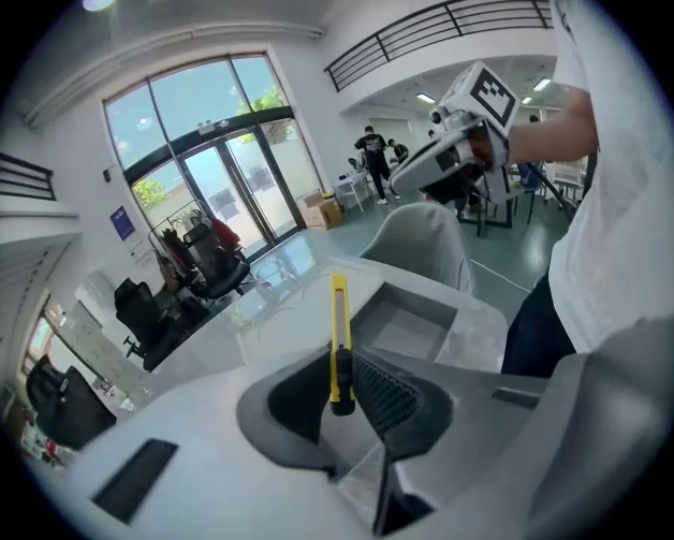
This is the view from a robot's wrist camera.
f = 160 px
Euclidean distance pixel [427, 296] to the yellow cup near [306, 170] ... not visible
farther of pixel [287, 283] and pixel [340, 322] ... pixel [287, 283]
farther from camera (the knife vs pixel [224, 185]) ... pixel [224, 185]
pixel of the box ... [416, 324]
